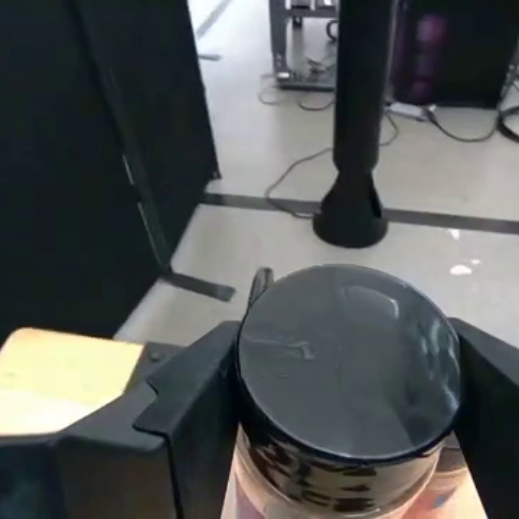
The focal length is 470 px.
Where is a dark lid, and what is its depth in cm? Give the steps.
Location: (349, 348)
Edges: (238, 364), (459, 364)
Span in pixels = 459 − 238 = 221 px
True span ≈ 4.2 cm
Depth = focal length × true span ÷ span in pixels = 470 × 4.2 ÷ 221 = 8.9 cm
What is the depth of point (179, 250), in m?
1.59
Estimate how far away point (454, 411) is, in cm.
8.2
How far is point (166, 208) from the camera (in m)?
1.45
